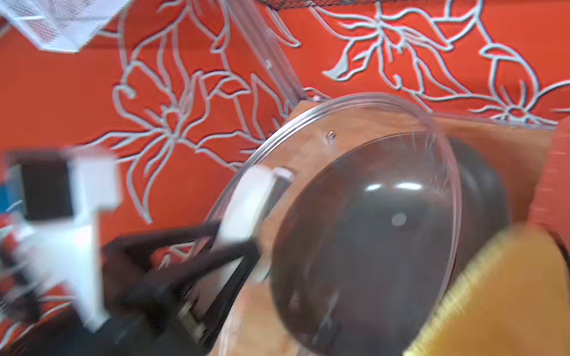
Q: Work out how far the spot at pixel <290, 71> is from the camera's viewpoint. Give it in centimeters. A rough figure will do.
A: 91
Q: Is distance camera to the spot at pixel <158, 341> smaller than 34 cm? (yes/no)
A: Yes.
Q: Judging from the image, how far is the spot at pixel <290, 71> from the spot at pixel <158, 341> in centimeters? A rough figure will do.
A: 72
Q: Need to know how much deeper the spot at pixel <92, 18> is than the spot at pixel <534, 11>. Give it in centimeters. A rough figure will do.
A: 11
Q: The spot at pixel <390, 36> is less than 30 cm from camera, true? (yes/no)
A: No.
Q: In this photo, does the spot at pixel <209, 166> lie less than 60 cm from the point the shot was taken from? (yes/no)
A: No.
